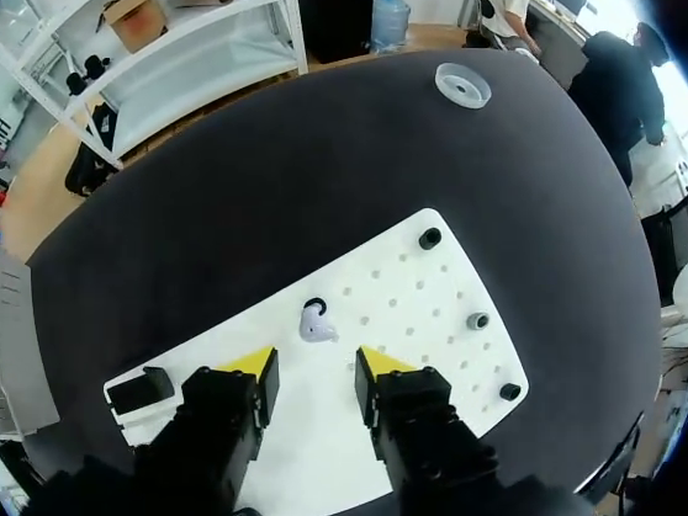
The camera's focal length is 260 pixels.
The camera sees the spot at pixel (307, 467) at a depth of 12.4 cm.
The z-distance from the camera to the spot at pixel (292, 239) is 16.6 cm.
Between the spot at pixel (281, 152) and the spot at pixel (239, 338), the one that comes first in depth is the spot at pixel (239, 338).
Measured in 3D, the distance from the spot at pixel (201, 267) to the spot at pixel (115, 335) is 10.5 cm.
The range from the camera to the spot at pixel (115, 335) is 14.3 cm.
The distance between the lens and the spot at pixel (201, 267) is 16.0 cm.
